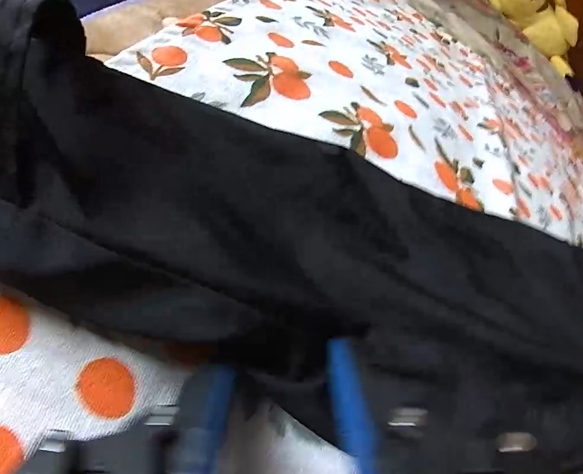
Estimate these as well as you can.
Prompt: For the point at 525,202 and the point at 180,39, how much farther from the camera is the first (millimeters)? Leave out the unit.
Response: 73

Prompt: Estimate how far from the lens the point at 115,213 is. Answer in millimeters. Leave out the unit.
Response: 99

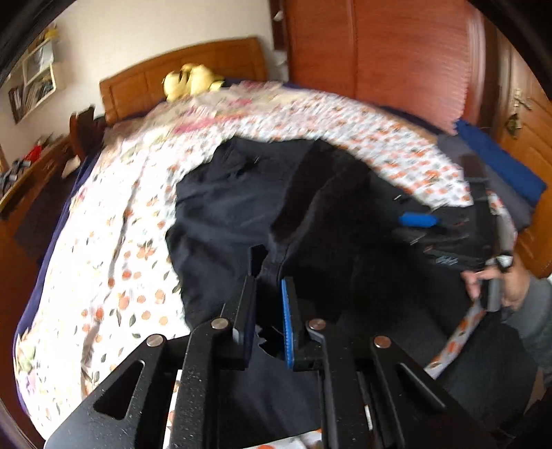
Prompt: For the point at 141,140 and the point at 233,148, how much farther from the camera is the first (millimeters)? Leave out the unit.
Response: 308

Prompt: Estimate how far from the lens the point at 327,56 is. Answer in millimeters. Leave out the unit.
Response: 958

